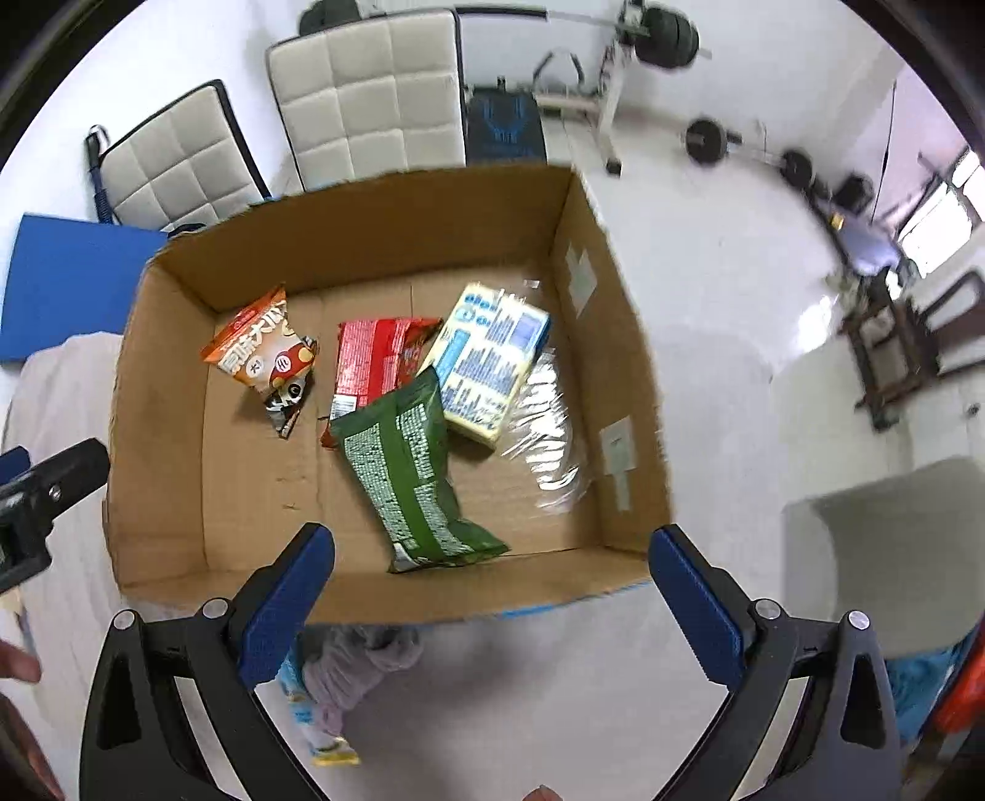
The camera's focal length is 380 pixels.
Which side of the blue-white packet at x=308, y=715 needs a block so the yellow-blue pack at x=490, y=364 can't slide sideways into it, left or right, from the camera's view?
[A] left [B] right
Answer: [B]
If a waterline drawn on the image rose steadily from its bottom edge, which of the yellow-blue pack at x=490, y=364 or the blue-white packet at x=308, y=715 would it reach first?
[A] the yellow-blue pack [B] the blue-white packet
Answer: [B]
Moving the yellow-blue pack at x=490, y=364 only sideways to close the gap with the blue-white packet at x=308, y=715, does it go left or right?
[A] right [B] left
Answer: [B]
